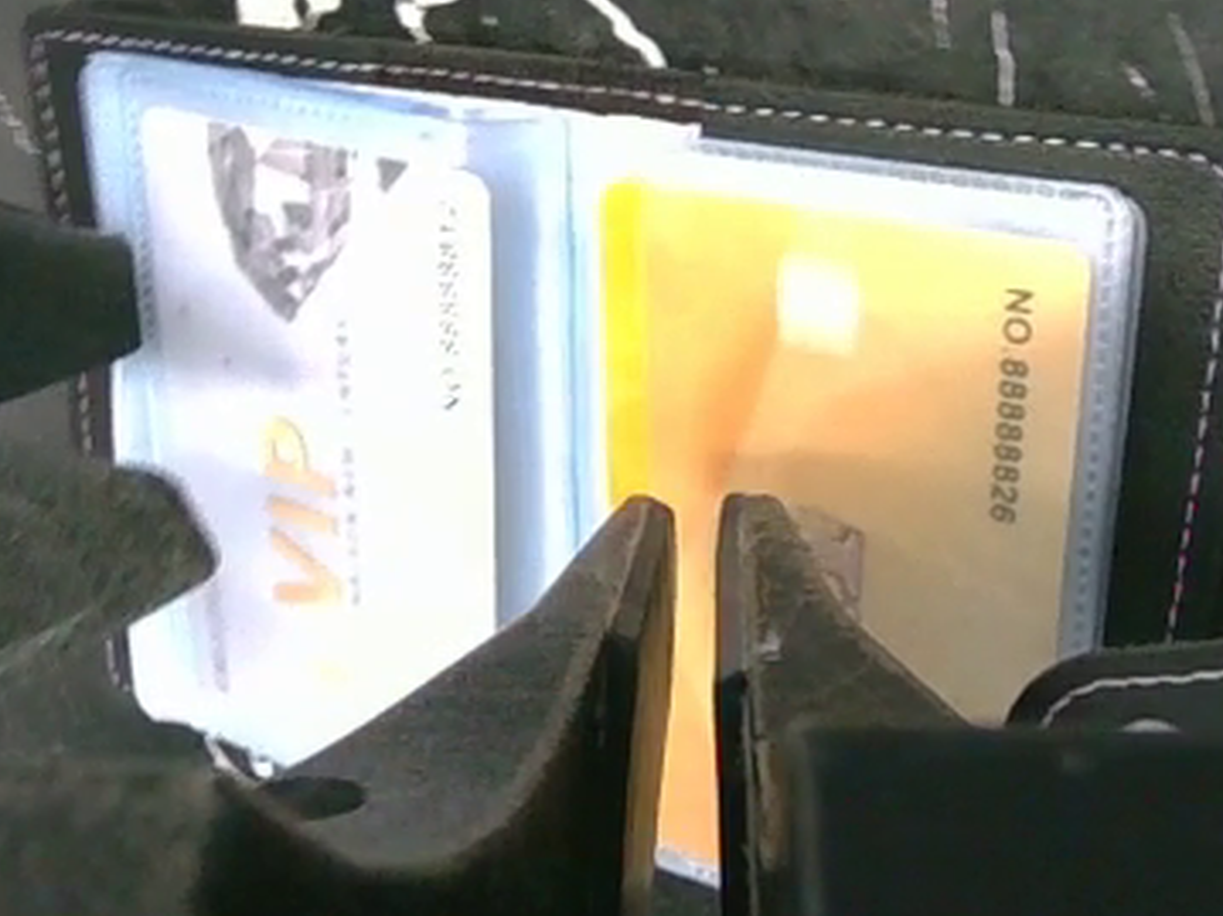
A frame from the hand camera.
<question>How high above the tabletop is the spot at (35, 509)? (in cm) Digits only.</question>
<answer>6.1</answer>
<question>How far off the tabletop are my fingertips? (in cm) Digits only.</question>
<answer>2.3</answer>
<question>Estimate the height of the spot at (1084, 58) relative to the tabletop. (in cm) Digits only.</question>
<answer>0.0</answer>
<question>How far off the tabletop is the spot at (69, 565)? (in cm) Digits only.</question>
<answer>5.9</answer>
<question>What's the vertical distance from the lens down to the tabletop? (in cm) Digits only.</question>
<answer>14.3</answer>
